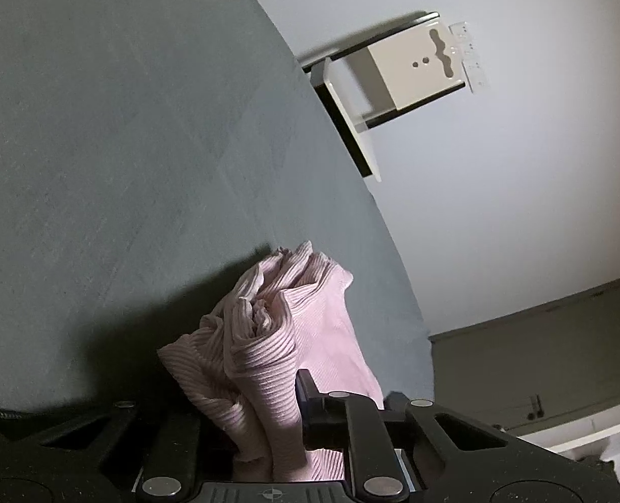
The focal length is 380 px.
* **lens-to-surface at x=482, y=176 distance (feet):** 6
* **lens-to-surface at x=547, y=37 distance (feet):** 4
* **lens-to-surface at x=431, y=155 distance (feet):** 5
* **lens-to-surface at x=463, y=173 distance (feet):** 6
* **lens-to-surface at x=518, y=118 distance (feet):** 5
